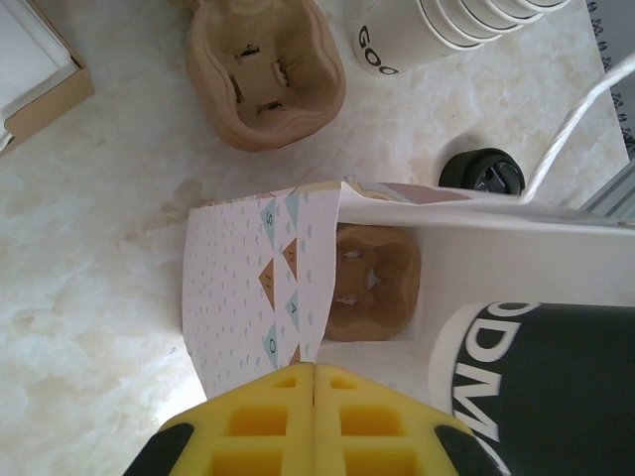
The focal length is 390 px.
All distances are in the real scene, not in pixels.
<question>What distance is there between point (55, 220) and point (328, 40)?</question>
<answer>24.6 centimeters</answer>
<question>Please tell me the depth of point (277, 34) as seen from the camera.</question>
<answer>30.1 centimeters</answer>
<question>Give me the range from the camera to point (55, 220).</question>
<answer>29.1 centimeters</answer>
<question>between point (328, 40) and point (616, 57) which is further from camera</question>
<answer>point (616, 57)</answer>
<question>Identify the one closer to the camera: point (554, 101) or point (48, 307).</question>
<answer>point (48, 307)</answer>
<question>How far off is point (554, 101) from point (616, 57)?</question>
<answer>18.6 centimeters</answer>
